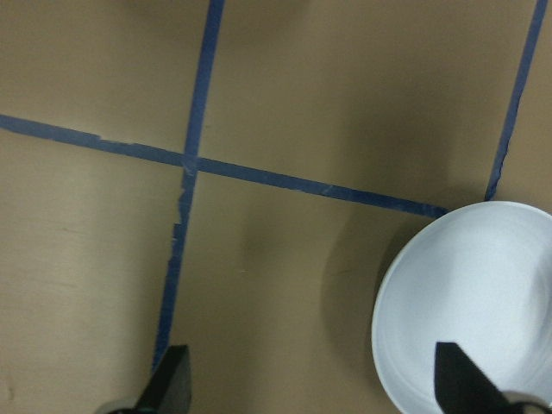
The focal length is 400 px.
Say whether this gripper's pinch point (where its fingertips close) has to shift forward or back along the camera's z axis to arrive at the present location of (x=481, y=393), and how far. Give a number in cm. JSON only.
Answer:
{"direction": "back", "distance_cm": 4.9}

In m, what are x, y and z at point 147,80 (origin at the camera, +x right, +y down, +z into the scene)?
(-0.092, -0.089, 0.279)

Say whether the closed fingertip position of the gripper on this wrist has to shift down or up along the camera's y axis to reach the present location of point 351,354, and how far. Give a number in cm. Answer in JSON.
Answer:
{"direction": "down", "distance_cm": 6.4}

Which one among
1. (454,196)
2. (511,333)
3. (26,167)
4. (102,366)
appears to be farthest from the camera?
(511,333)

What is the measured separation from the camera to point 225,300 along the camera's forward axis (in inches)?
12.20

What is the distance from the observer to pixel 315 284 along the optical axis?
31.9 centimetres

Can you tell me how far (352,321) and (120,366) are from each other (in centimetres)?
18.5

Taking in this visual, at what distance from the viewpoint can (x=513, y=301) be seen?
0.344 metres

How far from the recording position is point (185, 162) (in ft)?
0.954

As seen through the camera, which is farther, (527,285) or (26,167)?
(527,285)

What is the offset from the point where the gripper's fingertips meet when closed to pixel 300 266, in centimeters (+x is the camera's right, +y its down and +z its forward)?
(0.5, -1.2, 15.5)

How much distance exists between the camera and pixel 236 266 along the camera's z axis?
1.008 ft

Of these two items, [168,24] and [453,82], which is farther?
[453,82]

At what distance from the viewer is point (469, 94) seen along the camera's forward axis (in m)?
0.317

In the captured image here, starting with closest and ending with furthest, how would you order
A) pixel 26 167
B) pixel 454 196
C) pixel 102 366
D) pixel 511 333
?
pixel 26 167 < pixel 102 366 < pixel 454 196 < pixel 511 333

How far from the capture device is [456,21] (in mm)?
307

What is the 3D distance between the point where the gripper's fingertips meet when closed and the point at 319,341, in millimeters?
175

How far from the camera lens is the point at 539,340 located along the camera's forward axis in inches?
13.87

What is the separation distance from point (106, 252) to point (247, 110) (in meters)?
0.146

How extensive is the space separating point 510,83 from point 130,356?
1.206 ft

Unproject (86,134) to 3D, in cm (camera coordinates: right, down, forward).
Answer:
(-13.3, -5.1, 27.8)

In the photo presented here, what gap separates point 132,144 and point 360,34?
0.608 feet

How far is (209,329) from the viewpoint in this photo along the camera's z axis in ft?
1.020

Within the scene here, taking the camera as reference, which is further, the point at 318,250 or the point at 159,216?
the point at 318,250

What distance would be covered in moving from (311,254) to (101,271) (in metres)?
0.158

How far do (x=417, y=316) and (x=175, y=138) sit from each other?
239 mm

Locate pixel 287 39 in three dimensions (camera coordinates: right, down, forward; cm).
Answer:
(0.7, -12.3, 29.0)
